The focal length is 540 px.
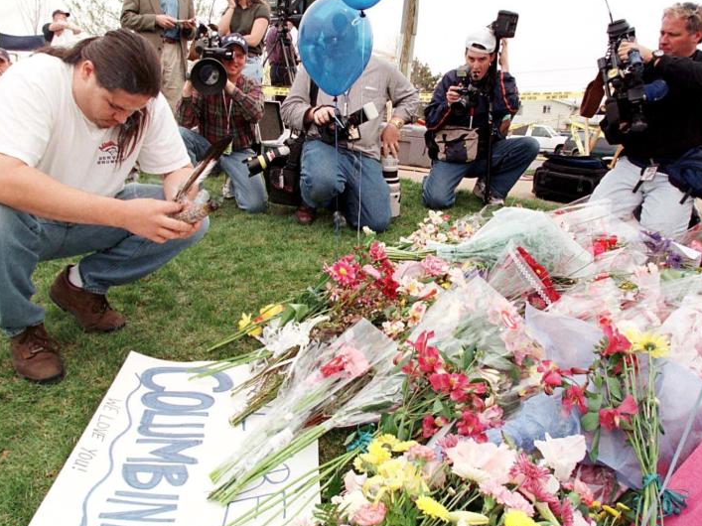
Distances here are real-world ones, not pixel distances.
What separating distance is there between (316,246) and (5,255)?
5.87ft

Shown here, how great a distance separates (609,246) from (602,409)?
1.26m

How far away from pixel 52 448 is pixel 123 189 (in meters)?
1.05

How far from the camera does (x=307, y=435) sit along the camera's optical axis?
4.74 feet

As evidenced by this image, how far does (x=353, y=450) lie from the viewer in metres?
1.36

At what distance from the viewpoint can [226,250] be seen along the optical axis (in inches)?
124

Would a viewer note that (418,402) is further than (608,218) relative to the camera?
No

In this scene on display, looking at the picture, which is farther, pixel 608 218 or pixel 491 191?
pixel 491 191

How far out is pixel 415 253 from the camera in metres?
2.31

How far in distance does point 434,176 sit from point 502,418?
11.1 feet

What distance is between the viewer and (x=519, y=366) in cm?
138

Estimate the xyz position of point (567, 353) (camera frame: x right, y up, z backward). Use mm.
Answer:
(554, -232, -1350)

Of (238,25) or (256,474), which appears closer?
(256,474)

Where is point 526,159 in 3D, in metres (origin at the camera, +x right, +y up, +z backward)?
(1.54, 0.91, -4.58)

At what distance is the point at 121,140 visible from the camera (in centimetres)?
193

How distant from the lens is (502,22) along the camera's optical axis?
4053 millimetres

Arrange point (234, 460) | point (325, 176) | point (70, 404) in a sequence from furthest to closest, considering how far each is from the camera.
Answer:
point (325, 176) > point (70, 404) > point (234, 460)

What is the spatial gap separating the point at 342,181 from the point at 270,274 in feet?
3.80

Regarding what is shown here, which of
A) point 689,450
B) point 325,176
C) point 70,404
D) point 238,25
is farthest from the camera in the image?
point 238,25

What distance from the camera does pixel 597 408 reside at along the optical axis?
43.8 inches

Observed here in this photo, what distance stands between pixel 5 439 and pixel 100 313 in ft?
2.25

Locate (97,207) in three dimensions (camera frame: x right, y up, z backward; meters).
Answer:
(-0.75, 0.16, -1.62)

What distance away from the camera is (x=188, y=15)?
4.90m
